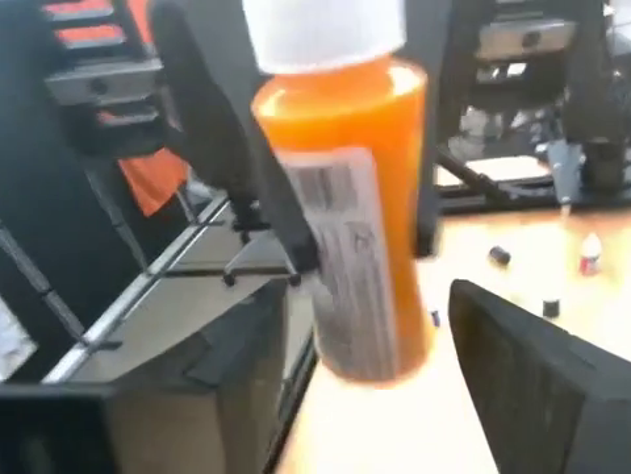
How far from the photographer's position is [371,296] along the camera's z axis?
3.70 inches

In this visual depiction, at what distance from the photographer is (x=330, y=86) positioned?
77mm

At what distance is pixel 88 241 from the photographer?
2159 millimetres

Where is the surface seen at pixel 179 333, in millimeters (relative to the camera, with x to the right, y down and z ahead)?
(-628, 447, 1983)

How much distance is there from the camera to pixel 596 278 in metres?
0.488

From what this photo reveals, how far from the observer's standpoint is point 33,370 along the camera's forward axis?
187.2 centimetres

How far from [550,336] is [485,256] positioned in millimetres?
548

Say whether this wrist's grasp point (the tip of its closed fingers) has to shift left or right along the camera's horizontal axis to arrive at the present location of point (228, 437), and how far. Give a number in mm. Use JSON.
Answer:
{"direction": "left", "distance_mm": 28}

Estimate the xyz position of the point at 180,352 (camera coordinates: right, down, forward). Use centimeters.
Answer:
(-2.1, 1.8, 6.8)

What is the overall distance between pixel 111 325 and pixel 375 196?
2.406m

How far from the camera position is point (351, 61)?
7.6 centimetres

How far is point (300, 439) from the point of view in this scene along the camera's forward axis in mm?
437

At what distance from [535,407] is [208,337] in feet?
0.182

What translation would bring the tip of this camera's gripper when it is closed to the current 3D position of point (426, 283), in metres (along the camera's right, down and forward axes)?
(0.138, 0.046, 0.467)

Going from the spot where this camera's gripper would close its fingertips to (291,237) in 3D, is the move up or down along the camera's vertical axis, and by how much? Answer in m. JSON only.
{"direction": "up", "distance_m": 0.018}

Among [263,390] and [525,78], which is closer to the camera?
[263,390]

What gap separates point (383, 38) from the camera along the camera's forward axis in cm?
7.7

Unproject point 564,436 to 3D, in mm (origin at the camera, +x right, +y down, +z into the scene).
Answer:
(37, 29, 60)

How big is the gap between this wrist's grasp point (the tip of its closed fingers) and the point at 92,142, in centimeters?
11.6

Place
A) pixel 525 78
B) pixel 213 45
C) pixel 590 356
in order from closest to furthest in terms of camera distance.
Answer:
1. pixel 590 356
2. pixel 213 45
3. pixel 525 78

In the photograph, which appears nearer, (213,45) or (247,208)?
(213,45)

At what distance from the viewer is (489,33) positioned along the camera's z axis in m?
0.149

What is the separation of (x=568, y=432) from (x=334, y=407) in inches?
16.77

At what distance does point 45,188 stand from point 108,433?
229.3 cm

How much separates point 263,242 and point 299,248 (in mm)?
2379

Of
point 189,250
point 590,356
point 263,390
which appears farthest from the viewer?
point 189,250
